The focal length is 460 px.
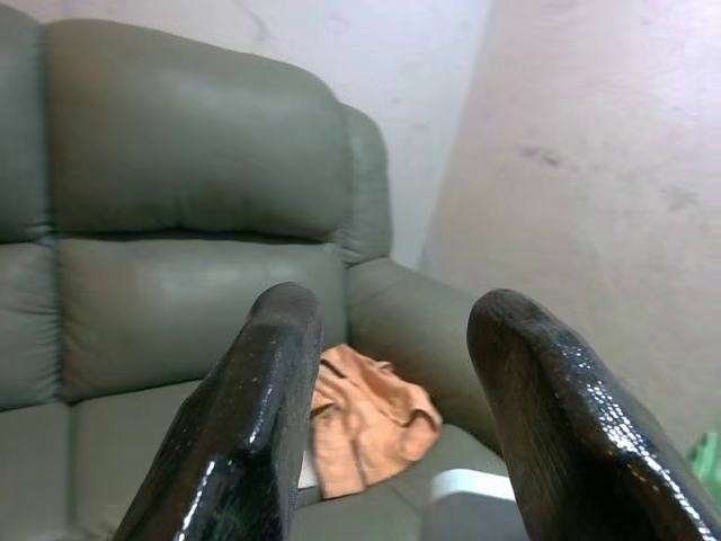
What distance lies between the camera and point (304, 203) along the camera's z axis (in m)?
0.88

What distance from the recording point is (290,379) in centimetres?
6.5

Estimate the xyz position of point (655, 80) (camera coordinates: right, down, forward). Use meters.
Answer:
(0.608, -0.400, 0.949)

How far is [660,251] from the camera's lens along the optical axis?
37.20 inches

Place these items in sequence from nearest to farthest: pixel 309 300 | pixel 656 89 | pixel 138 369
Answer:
1. pixel 309 300
2. pixel 138 369
3. pixel 656 89

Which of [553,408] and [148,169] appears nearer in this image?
[553,408]

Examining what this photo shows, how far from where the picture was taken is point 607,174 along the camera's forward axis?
3.392 ft

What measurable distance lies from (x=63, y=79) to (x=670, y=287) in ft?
4.01

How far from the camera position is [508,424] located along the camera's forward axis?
7.7cm

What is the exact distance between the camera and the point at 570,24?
110.3cm

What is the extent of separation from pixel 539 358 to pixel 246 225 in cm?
83.1

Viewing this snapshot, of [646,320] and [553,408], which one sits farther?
[646,320]

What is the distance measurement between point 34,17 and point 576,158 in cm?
118.0

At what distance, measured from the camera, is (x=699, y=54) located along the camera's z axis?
0.89m

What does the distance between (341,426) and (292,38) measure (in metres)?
0.85

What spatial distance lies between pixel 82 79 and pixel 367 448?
789mm

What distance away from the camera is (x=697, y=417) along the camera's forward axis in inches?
35.15

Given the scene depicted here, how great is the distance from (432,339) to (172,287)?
47.2 centimetres

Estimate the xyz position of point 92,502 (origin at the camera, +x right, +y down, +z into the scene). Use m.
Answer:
(-0.315, 0.267, 0.525)

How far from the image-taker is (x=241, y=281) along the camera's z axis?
0.83m

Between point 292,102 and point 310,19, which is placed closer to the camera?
point 292,102

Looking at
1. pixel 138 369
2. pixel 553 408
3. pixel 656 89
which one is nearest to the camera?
pixel 553 408

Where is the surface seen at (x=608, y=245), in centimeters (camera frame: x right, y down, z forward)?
(55.6, -6.0, 103.5)
